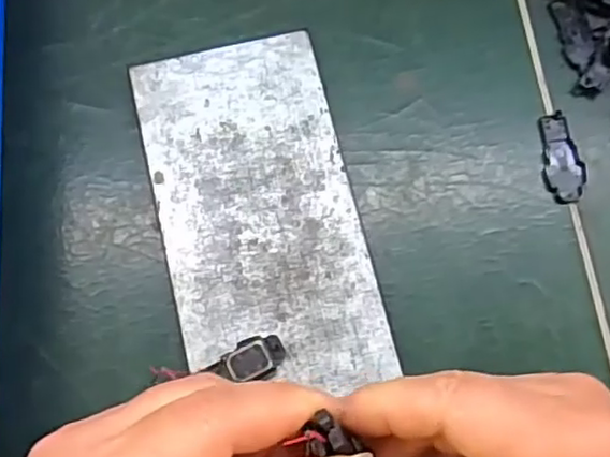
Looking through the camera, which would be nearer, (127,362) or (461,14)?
(127,362)

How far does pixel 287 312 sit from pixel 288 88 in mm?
96

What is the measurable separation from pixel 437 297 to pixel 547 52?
12.2 centimetres

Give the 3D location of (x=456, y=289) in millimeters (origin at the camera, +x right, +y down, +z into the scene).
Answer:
(61, 24, 287)

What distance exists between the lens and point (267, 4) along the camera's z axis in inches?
12.56

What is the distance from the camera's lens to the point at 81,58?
0.31m

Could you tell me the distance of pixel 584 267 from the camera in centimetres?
29.3

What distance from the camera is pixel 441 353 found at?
0.28m

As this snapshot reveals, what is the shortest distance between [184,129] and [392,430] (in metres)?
0.16

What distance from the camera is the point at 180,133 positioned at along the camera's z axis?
0.969 ft

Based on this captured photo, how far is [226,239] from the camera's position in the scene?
0.28m

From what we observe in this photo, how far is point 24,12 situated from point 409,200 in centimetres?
19.0

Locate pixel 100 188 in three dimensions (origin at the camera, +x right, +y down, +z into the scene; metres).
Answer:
(-0.085, -0.017, 0.293)

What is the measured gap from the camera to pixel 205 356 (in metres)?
0.27

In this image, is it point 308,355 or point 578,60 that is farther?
point 578,60

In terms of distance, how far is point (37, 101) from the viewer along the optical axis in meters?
0.30

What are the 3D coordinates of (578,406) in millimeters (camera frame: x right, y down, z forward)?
(75, 49, 196)

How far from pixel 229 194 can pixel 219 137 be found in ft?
0.08

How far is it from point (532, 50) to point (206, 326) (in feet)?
0.61

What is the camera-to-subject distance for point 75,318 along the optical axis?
0.918ft
